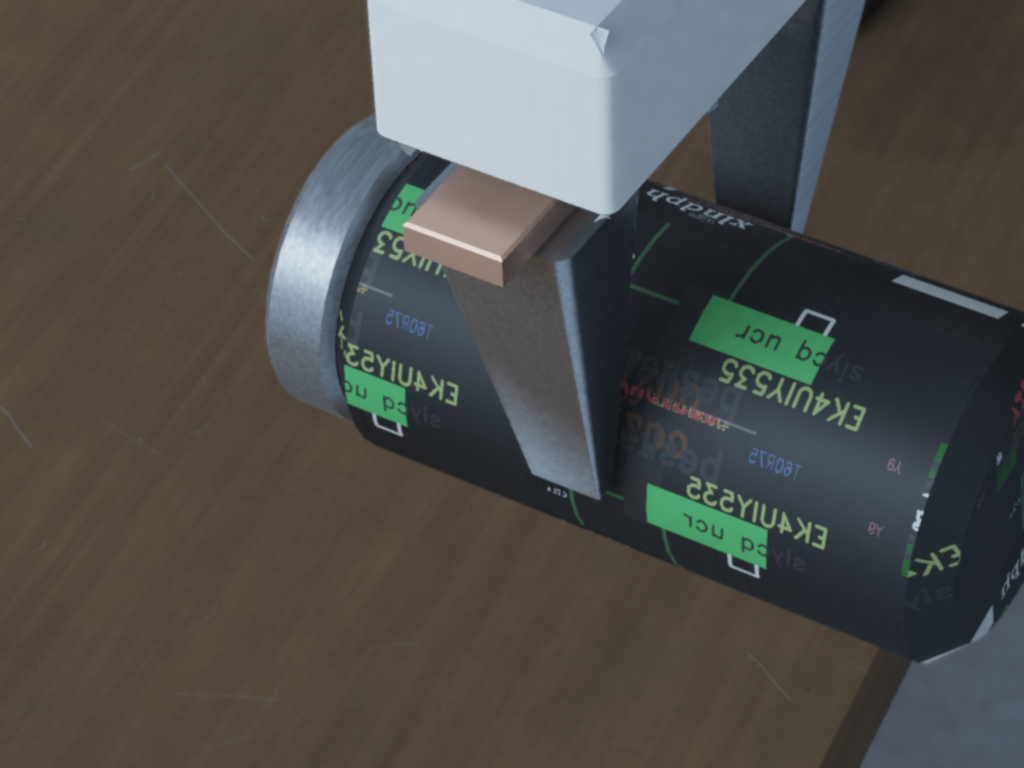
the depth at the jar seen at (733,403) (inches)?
About 22.8 in.

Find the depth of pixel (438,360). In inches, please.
About 23.8 in.

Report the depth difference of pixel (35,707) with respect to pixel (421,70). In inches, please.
About 12.0 in.

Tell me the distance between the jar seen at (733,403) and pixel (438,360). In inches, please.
About 2.2 in.

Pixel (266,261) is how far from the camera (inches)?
About 36.7 in.

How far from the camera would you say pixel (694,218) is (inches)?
About 23.7 in.

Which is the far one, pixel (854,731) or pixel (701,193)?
Pixel (701,193).

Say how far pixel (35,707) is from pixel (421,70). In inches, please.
About 13.5 in.

